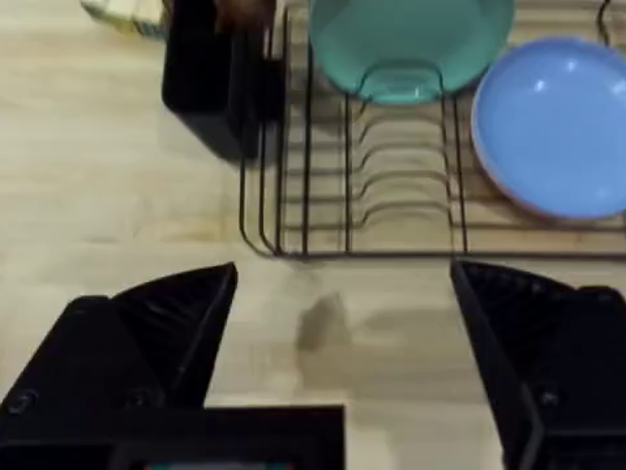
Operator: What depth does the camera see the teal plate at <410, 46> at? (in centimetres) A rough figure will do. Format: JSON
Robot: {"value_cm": 44}
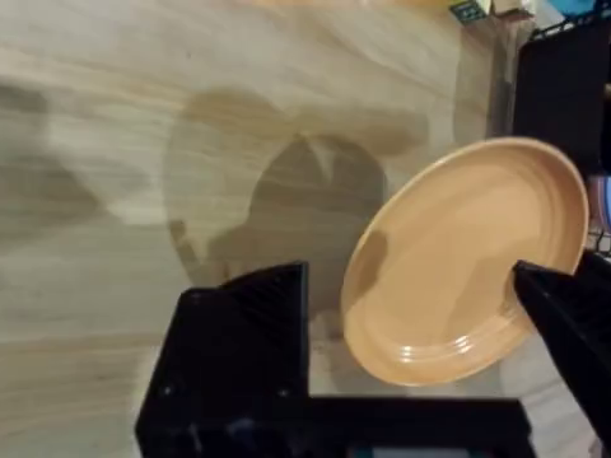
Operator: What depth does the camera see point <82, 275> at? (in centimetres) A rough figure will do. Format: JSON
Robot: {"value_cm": 27}
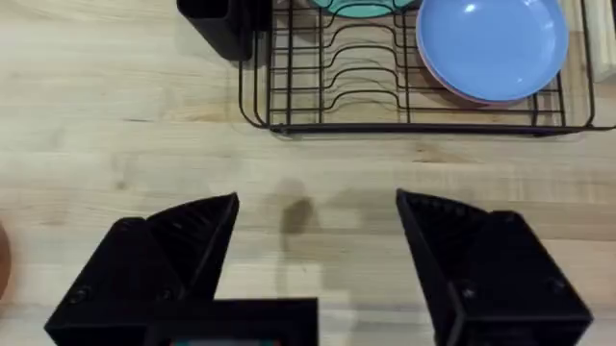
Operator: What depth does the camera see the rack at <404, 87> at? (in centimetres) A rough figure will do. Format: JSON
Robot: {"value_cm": 46}
